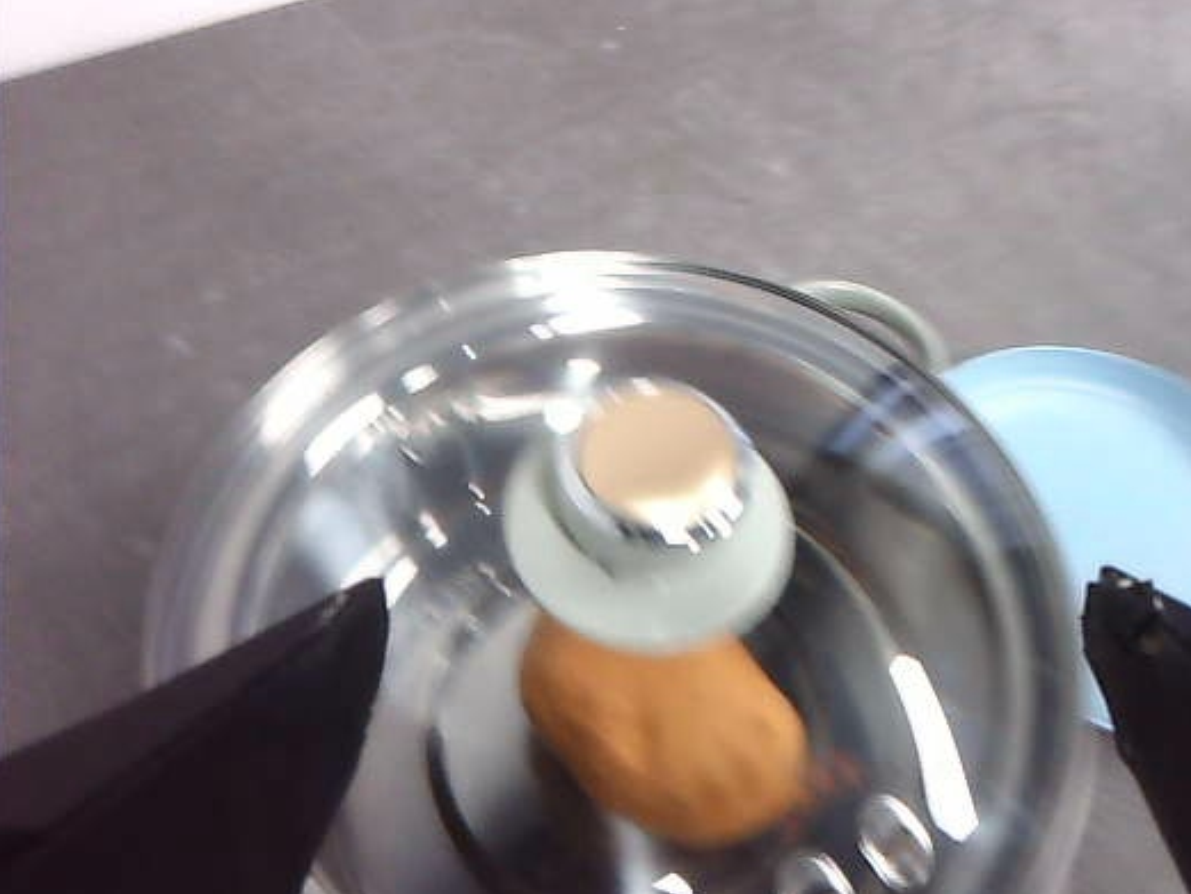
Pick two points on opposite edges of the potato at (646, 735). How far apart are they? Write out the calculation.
Real span ≈ 8.5 cm
Edge pixels: (532, 722), (809, 755)
Apparent span = √((809 - 532)² + (755 - 722)²) = 279 px
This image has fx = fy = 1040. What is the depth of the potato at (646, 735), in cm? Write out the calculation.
Distance = focal length · real span / apparent span = 1040 · 8.5 / 279 = 31.7 cm
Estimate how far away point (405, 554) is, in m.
0.336
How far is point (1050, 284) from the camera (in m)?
0.587
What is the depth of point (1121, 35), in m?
0.769
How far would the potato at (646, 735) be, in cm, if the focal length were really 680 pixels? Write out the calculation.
Distance = focal length · real span / apparent span = 680 · 8.5 / 279 = 20.7 cm
